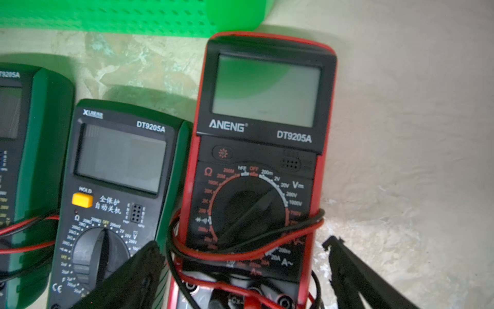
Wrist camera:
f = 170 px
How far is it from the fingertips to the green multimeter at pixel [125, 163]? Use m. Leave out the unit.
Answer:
0.098
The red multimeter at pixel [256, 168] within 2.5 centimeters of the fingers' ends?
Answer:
No
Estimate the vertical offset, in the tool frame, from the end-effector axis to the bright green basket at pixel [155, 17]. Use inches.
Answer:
up by 4.4
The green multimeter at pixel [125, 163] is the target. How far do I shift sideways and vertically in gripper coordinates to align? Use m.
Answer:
left by 0.084 and up by 0.028
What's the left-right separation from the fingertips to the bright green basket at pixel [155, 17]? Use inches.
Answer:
left by 2.4
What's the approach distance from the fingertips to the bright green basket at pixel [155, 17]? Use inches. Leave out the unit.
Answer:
3.2
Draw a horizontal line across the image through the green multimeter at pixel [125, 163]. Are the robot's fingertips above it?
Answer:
No
